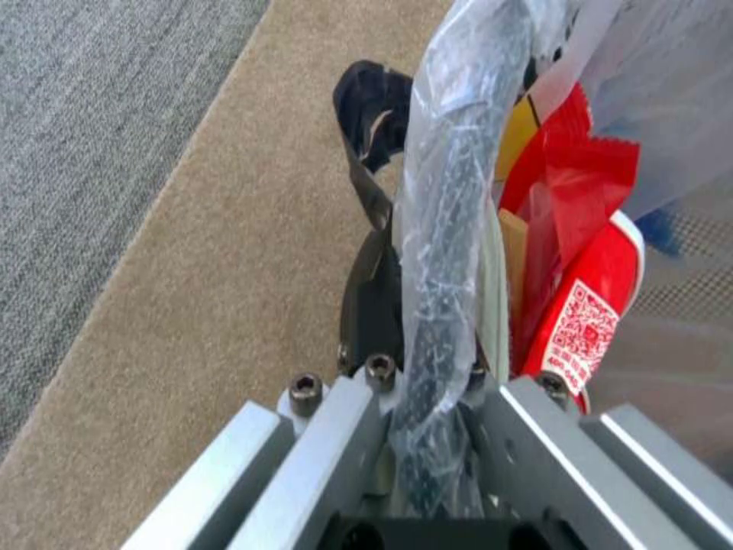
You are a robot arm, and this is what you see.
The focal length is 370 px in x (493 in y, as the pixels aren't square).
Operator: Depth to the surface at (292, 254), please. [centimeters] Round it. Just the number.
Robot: 39
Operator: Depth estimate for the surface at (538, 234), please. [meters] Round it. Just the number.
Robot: 0.15
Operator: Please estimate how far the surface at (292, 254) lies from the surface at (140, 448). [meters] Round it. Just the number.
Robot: 0.19
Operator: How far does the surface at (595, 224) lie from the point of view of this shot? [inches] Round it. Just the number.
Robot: 6
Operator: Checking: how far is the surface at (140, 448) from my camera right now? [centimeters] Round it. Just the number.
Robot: 32
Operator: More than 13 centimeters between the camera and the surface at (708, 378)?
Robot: Yes.
